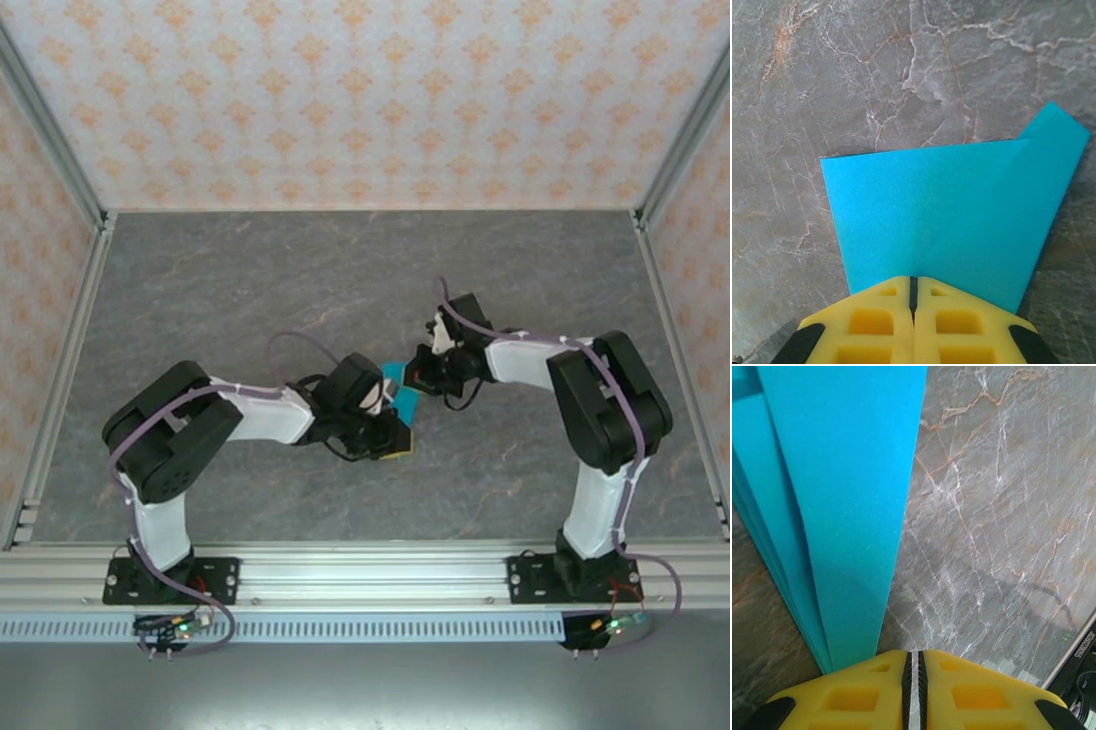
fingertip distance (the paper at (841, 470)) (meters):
0.06
